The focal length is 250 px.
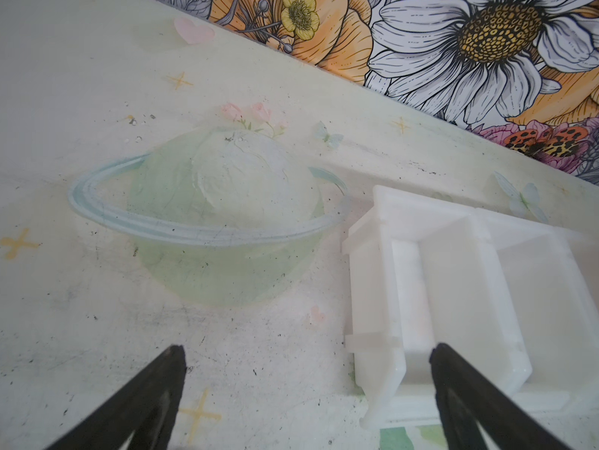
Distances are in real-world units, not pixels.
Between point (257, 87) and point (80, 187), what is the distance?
22.5 cm

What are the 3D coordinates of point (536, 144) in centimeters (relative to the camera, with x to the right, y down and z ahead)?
(48.4, -15.4, 48.6)

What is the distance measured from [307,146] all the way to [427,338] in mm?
251

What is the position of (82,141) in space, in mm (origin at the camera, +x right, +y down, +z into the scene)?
(-205, -74, 247)

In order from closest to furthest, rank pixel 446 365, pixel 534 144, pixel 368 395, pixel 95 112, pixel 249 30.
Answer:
pixel 446 365, pixel 368 395, pixel 95 112, pixel 249 30, pixel 534 144

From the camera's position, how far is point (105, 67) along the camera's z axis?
0.936 feet

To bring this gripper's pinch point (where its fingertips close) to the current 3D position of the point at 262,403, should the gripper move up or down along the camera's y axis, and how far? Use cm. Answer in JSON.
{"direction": "down", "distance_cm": 8.6}

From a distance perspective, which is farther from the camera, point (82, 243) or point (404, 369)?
point (82, 243)

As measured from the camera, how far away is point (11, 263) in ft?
0.651

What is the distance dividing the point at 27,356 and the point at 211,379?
0.122 m

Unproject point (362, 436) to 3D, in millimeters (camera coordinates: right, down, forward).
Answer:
(55, 169, 219)

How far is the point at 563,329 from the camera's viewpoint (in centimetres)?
25.5

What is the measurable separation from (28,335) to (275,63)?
0.380 metres

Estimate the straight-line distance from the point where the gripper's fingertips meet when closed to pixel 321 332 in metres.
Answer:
0.153

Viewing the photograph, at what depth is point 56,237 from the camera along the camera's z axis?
8.37 inches

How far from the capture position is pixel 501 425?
0.210ft

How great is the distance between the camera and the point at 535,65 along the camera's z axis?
1.194 ft

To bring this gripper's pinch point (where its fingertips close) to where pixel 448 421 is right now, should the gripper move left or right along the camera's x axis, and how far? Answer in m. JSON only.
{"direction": "right", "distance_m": 0.047}

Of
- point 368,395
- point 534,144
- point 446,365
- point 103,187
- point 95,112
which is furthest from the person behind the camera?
point 534,144

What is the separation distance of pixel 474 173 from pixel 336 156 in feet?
0.851

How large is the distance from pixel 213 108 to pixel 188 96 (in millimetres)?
31

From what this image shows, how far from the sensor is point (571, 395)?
0.242 metres

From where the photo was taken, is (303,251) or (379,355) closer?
(379,355)

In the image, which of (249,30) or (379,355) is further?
(249,30)

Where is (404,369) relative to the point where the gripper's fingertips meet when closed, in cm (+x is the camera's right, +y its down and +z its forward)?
(6.7, 4.4, 7.3)

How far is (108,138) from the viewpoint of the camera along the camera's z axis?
25.6 cm

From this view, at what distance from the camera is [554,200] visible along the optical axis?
450mm
